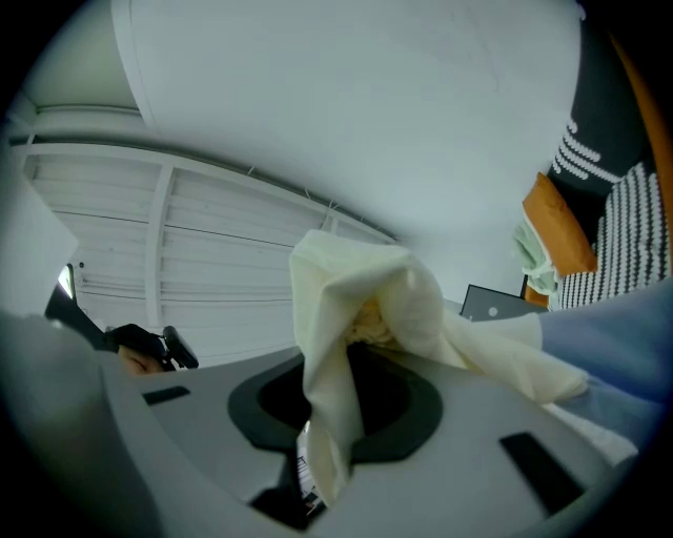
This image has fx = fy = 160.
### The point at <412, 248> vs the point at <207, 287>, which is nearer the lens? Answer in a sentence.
Of the two, the point at <412, 248> and the point at <207, 287>, the one nearest the camera is the point at <207, 287>.

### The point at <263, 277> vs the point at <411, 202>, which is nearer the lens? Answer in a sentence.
Of the two, the point at <263, 277> and the point at <411, 202>, the one nearest the camera is the point at <411, 202>.

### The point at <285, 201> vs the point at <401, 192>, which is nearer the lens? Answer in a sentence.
Of the two, the point at <285, 201> and the point at <401, 192>, the one nearest the camera is the point at <401, 192>.

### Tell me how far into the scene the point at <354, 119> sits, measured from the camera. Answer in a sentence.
The depth of the point at <354, 119> is 0.56m.

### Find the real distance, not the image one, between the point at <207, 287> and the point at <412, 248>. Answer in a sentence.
Going straight from the point at <207, 287> to the point at <412, 248> covers 2.95m.

